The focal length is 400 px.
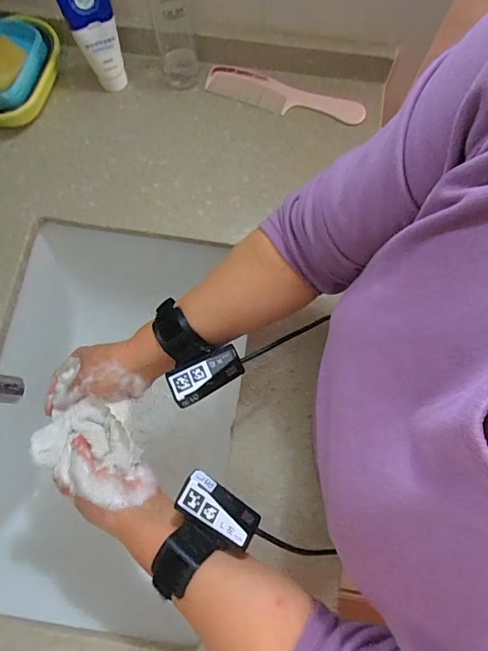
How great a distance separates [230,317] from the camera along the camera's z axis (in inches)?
14.49

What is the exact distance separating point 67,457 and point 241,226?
0.331 meters

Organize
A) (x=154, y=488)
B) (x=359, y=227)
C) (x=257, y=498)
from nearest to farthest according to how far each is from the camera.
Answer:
(x=359, y=227)
(x=154, y=488)
(x=257, y=498)

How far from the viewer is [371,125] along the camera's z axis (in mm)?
537

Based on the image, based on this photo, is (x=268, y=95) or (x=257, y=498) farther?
(x=268, y=95)

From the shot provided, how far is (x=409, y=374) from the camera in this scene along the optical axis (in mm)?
211

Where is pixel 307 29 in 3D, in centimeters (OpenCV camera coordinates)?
(8.0, -37.5, 51.5)

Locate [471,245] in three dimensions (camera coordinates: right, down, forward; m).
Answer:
(0.102, -0.036, 0.183)

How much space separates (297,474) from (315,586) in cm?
10.7

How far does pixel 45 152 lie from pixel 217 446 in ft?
1.580

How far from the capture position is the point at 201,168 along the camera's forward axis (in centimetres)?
52.6

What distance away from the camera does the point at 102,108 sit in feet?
1.810

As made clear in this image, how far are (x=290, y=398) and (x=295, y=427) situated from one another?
0.033 metres

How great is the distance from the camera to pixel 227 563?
32.0 centimetres

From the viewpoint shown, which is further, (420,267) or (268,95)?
(268,95)

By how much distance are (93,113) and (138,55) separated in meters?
0.105

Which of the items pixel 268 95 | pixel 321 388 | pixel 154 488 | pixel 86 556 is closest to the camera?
pixel 321 388

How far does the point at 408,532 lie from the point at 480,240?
0.459 feet

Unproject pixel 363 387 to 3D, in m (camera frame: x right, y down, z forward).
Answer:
(0.074, 0.039, 0.250)

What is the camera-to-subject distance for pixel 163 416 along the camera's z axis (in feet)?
2.004

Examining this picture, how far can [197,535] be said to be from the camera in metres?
0.338

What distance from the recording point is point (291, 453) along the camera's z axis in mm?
445

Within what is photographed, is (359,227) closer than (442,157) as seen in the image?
No
